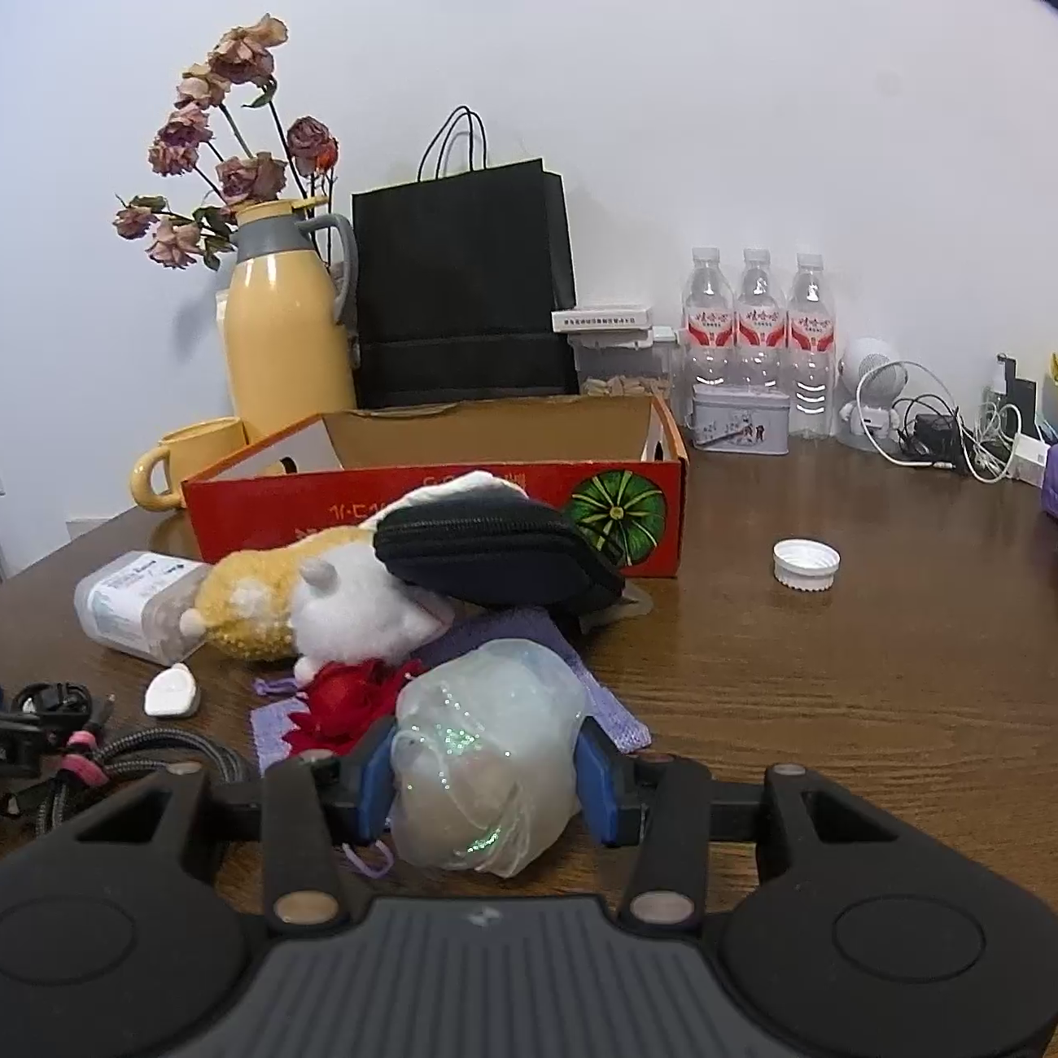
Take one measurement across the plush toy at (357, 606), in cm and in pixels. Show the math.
Real span ~ 5.4 cm
Endpoints: (290, 623), (426, 590)
Span in pixels = sqrt((426 - 290)**2 + (623 - 590)**2) = 140 px
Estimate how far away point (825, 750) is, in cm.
20.0
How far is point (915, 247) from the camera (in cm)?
50.3
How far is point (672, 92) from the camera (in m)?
0.518
